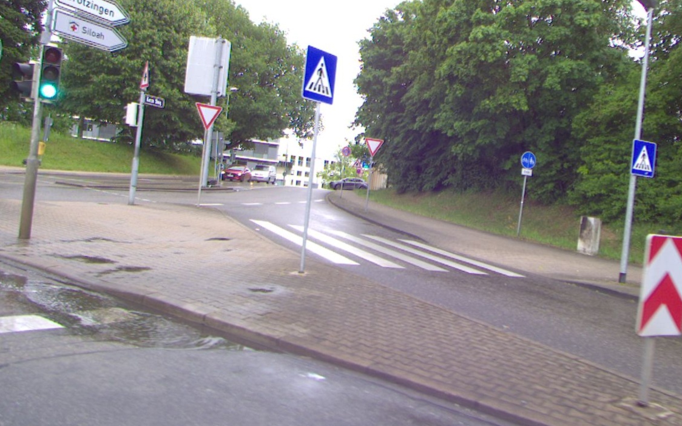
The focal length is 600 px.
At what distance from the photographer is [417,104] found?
33.0m

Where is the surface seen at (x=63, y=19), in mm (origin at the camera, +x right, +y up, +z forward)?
(-4444, 3012, 10075)

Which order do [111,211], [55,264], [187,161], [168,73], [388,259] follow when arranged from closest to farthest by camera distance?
[55,264]
[388,259]
[111,211]
[168,73]
[187,161]

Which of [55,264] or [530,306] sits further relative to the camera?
[530,306]

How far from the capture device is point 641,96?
63.6 ft

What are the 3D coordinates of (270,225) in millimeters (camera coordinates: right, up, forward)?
(-1912, -320, 17032)

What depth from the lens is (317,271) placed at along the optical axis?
955 centimetres

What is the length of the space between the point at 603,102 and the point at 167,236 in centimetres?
1586

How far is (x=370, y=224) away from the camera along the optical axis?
22279 mm

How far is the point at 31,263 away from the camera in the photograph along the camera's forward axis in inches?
326

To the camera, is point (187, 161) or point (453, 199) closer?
point (453, 199)

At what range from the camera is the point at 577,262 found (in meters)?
16.0

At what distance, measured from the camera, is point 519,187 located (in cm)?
2706

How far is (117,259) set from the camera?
9.20m

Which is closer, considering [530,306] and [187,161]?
[530,306]

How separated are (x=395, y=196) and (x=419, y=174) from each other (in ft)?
10.8

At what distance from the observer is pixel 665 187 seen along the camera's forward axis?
62.8 ft

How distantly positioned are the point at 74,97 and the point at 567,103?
35.7 meters

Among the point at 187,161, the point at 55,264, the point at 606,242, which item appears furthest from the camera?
the point at 187,161

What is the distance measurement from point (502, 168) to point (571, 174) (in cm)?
705

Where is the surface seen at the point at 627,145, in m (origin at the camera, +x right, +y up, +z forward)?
(10.24, 2.34, 20.48)

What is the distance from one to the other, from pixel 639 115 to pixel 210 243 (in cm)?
1578

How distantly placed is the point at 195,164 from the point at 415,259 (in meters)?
48.2
